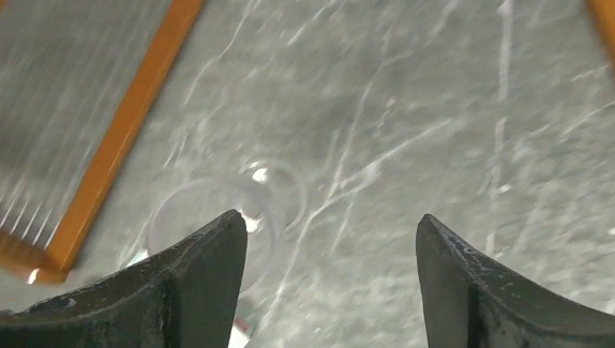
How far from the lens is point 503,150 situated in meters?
0.40

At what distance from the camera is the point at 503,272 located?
92 millimetres

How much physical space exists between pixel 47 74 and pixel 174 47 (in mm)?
113

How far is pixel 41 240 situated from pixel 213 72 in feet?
0.65

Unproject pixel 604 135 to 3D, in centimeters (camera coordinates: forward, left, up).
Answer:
(39.3, -26.9, 3.5)

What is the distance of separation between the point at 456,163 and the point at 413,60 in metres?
0.10

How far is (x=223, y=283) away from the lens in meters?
0.12

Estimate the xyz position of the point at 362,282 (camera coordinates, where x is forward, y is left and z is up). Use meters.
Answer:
(0.404, -0.049, -0.095)

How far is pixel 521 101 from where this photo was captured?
39.5cm

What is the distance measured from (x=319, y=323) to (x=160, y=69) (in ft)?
0.83

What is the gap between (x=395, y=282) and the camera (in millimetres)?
404

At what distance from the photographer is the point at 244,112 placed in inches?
15.81

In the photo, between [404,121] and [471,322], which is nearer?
[471,322]

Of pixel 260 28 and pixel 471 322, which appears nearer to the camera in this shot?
pixel 471 322

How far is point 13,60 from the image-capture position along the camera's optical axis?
0.40 meters

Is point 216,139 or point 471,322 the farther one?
point 216,139

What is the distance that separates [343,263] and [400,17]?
22.1cm

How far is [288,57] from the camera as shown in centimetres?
39.9

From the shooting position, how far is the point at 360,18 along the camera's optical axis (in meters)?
0.40

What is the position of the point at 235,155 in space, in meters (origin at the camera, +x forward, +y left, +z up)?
(0.403, 0.061, 0.016)
